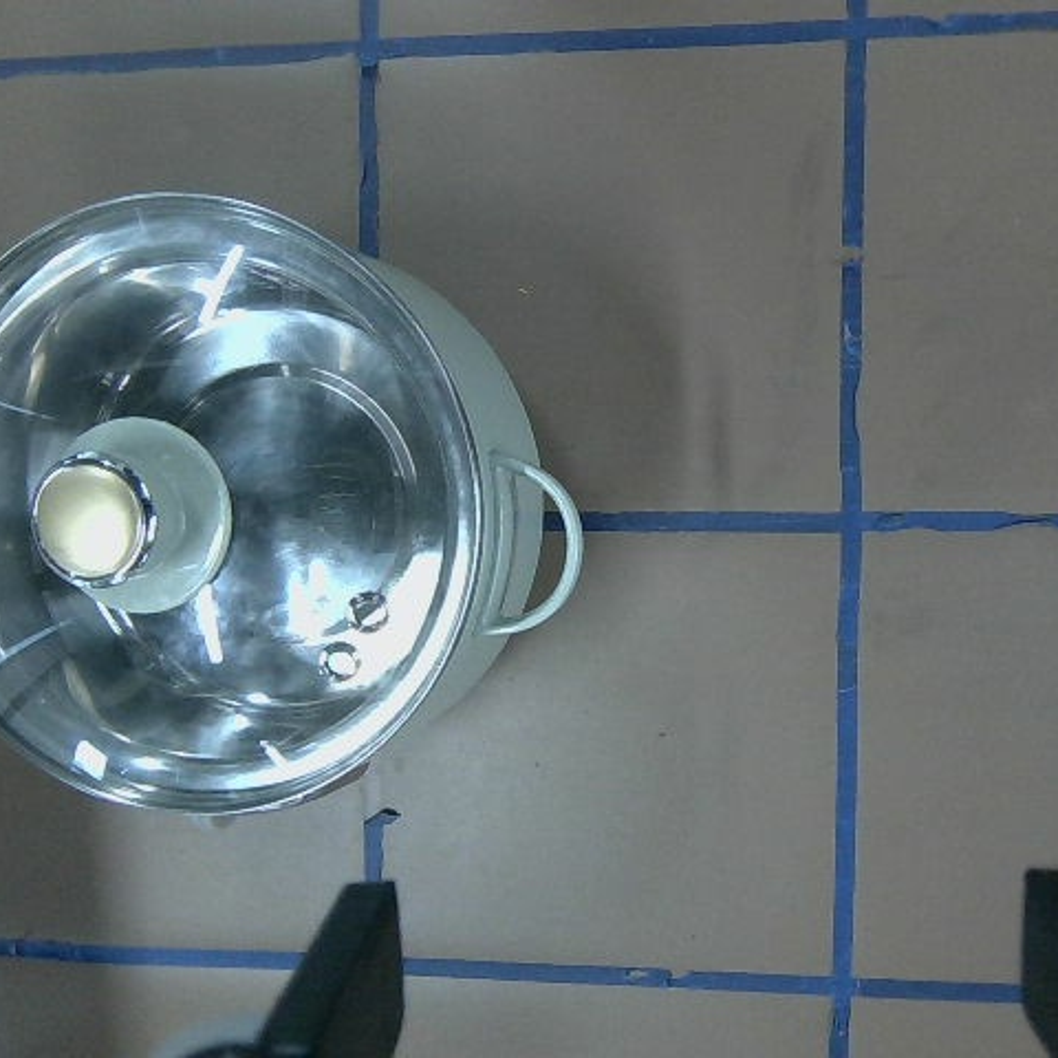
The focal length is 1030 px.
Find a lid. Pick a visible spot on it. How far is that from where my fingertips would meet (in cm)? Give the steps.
Where the fingertips would meet: at (703, 898), depth ≈ 16.0 cm
Lid: at (296, 640), depth ≈ 49.4 cm
Ahead = object depth - fingertip depth = 49.4 - 16.0 = 33.4 cm
Right of the fingertips ≈ -17.2 cm
Down from the fingertips ≈ -0.4 cm
Total distance = √(ahead² + right² + down²) = √(33.4² + (-17.2)² + (-0.4)²) = 37.6 cm
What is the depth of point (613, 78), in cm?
50.6
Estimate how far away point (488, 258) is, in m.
0.518
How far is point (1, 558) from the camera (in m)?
0.439
